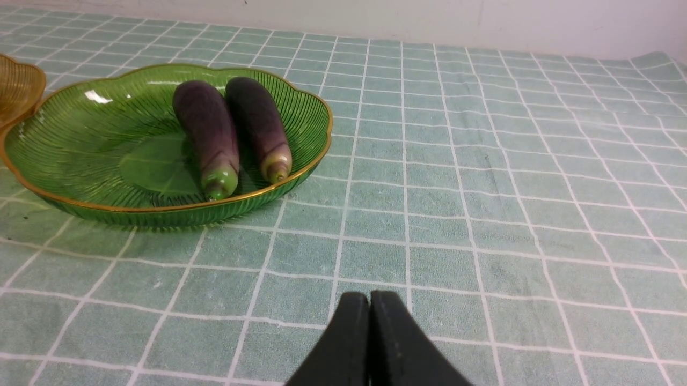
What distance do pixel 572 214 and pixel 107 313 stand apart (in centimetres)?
34.9

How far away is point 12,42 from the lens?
63.7cm

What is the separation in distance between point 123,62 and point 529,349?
0.57m

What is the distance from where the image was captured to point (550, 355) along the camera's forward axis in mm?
284

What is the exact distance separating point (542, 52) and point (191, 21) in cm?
54.4

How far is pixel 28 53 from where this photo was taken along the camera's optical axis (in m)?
0.61

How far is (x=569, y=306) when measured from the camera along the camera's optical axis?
31.6cm

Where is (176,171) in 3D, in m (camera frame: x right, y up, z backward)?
(-0.149, 0.025, -0.411)

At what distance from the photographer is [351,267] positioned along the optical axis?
332mm

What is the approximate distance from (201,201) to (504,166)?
10.76 inches

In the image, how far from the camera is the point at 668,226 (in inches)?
15.67

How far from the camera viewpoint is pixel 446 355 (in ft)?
0.92

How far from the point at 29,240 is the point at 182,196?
10.4 cm

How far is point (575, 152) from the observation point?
49.2cm

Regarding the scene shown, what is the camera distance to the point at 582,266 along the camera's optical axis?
1.147 ft

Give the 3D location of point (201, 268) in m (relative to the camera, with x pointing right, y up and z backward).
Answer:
(-0.101, -0.044, -0.322)

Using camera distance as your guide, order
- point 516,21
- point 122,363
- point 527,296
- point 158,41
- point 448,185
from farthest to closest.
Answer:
point 516,21, point 158,41, point 448,185, point 527,296, point 122,363

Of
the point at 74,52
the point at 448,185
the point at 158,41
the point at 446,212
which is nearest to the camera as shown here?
the point at 446,212

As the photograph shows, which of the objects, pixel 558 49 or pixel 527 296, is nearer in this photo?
pixel 527 296

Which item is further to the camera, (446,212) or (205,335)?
(446,212)

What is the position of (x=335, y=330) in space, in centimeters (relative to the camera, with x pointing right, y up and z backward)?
(-0.4, -2.5, -9.4)

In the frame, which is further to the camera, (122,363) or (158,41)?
(158,41)

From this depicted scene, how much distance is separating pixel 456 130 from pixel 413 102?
0.247ft
